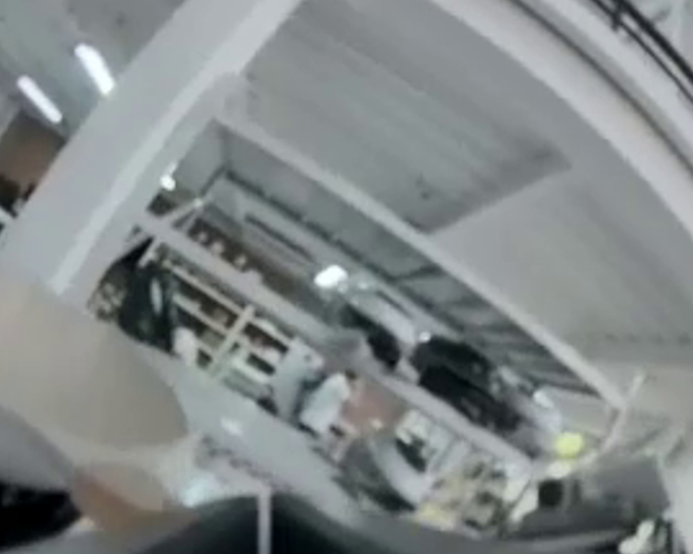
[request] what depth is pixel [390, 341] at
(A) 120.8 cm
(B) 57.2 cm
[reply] A
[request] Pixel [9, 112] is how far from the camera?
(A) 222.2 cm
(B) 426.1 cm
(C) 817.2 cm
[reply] B
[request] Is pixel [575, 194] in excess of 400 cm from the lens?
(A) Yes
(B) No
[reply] B
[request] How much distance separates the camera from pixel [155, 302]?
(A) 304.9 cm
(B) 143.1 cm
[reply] B
